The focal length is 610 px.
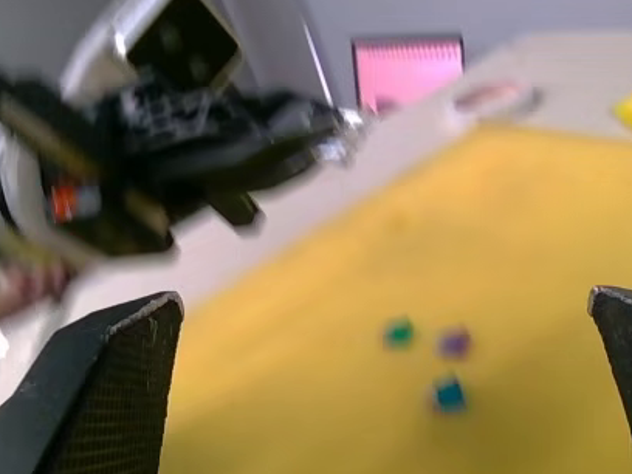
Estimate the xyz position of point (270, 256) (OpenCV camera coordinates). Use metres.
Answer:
(-0.042, 0.018, 0.549)

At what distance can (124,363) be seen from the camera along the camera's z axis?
0.077m

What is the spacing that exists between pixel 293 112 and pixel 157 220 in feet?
0.215

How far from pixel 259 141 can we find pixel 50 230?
0.280ft

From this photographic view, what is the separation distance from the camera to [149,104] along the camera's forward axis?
0.721 feet

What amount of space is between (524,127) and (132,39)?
45.0 cm

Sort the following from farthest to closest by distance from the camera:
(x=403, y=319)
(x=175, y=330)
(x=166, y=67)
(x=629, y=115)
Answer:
(x=629, y=115) → (x=403, y=319) → (x=166, y=67) → (x=175, y=330)

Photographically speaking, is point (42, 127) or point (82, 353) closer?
point (82, 353)

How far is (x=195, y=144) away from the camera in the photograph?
0.662 ft

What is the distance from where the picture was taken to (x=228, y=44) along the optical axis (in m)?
0.254

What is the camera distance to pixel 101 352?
72mm

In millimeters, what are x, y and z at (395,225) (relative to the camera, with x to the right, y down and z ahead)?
(66, -10, 509)

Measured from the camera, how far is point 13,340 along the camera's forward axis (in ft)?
1.861

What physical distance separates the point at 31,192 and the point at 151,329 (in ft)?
0.488

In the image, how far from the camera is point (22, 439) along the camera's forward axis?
2.39 inches

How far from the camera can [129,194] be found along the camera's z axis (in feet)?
0.685

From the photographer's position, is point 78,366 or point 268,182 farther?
point 268,182

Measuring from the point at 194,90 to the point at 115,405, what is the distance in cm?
19.5

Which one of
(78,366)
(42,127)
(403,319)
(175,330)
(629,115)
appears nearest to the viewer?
(78,366)

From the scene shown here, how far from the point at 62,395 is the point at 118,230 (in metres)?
0.151

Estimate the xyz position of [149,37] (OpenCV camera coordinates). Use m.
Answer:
(-0.065, -0.077, 0.237)

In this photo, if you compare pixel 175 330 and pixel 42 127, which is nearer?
pixel 175 330

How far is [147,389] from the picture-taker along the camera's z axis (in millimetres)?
85
